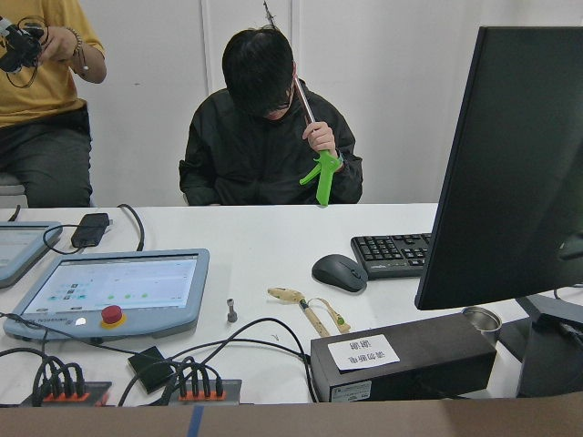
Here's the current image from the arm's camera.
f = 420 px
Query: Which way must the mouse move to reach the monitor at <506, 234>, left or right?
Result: Right
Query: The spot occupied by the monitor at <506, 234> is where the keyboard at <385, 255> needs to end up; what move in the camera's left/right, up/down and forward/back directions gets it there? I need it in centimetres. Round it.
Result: Right 5 cm, up 6 cm, back 37 cm
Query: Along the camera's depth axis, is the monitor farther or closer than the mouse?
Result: Closer
